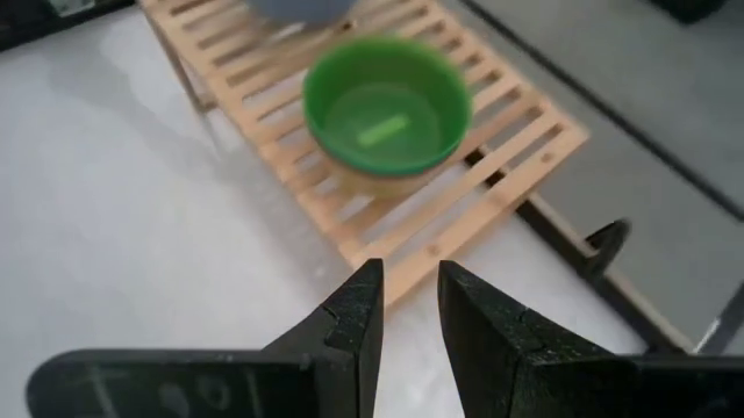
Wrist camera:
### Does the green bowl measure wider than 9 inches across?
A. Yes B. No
B.

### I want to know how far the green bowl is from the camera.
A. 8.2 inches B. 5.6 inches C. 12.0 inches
C.

